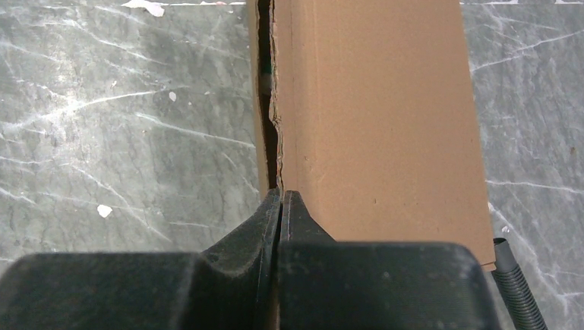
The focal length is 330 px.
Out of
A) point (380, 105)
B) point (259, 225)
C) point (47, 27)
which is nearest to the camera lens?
point (259, 225)

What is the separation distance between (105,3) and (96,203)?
168 millimetres

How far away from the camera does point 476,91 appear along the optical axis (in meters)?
0.362

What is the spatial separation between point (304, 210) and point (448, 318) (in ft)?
0.281

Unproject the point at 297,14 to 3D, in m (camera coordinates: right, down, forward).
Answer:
(0.004, -0.099, 0.215)

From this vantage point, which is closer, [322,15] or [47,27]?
[322,15]

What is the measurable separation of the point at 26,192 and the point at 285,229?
0.815 feet

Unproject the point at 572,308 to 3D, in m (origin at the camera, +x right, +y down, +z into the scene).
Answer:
(0.309, 0.158, 0.357)

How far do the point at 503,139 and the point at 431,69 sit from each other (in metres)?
0.186

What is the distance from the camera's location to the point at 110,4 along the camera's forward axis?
10.93 inches

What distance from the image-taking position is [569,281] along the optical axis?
0.360 m

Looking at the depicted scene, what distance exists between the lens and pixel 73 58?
26.6 cm

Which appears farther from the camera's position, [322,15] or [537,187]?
[537,187]

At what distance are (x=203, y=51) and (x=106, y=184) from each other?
138 mm

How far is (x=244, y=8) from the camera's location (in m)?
0.306

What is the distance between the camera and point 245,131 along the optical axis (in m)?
0.293

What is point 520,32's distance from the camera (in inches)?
15.19

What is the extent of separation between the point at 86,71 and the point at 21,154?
7.9cm

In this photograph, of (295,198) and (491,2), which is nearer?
(295,198)

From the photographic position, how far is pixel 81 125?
26.2 cm

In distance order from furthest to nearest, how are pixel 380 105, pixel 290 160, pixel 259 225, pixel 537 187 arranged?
1. pixel 537 187
2. pixel 380 105
3. pixel 290 160
4. pixel 259 225

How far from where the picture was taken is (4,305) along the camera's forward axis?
1.22 inches

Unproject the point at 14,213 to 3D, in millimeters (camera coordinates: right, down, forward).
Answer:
(-205, 36, 245)
